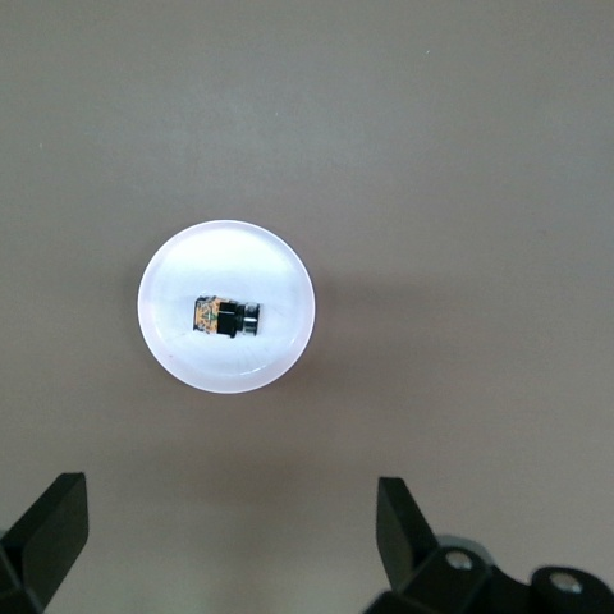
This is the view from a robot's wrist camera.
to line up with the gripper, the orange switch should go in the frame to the right.
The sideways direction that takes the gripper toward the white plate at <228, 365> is left.
